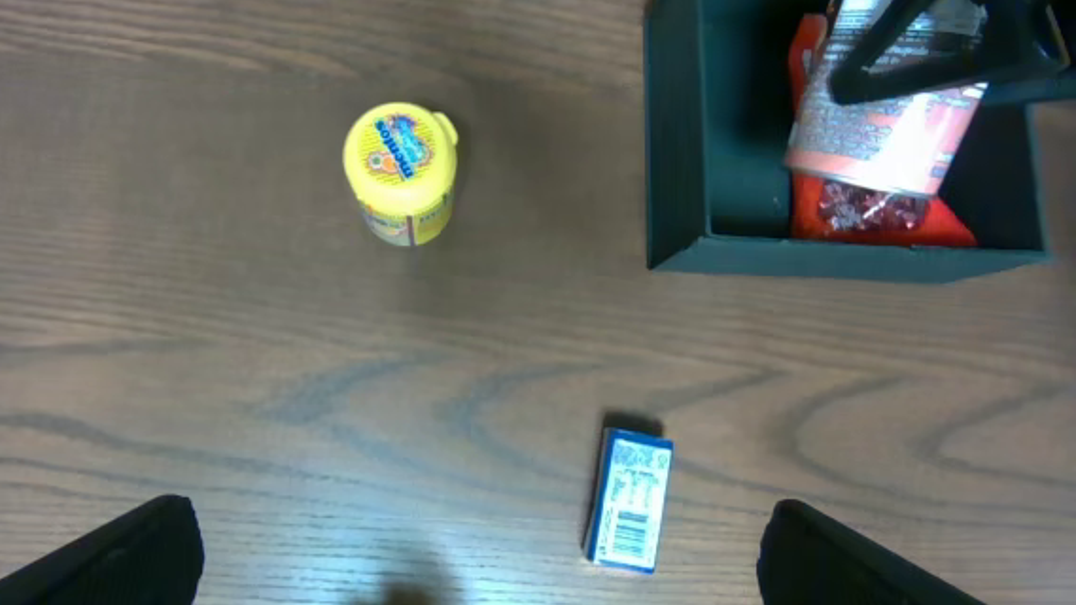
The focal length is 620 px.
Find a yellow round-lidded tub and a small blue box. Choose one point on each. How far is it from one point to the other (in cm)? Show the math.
Yellow round-lidded tub: pixel (401, 155), depth ~ 30.0 cm
Small blue box: pixel (636, 454), depth ~ 35.5 cm
Gap across the image ~ 20.5 cm
Depth gap = 35.5 - 30.0 = 5.5 cm
Distance = sqrt(gap across the image**2 + depth gap**2) = sqrt(20.5**2 + 5.5**2) = 21.2 cm
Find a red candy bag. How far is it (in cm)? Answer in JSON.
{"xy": [846, 212], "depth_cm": 36.7}
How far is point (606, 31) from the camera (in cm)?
42.0
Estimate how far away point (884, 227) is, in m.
0.364
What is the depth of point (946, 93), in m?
0.260
